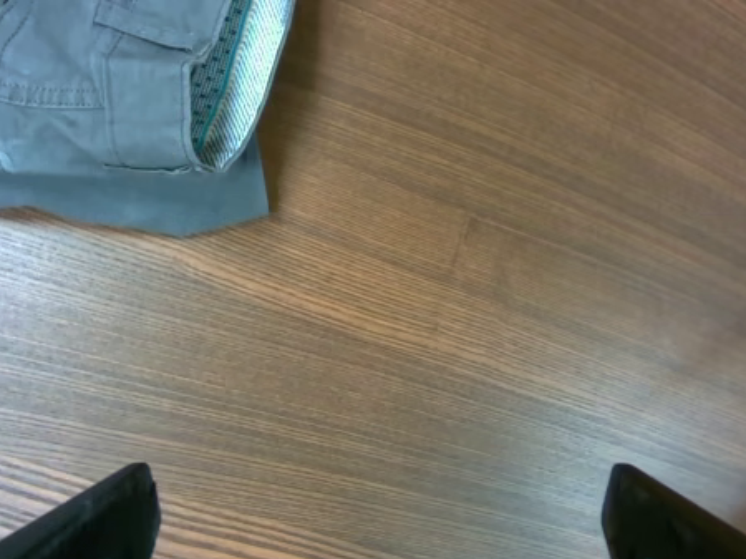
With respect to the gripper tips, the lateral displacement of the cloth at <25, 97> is 15.6 cm to the left.
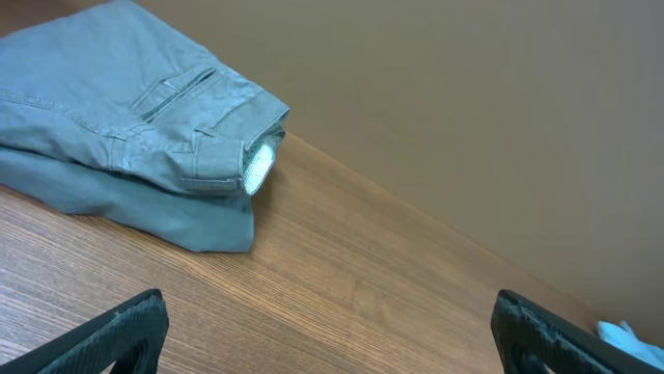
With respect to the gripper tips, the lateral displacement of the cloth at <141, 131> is 16.4 cm to the left.
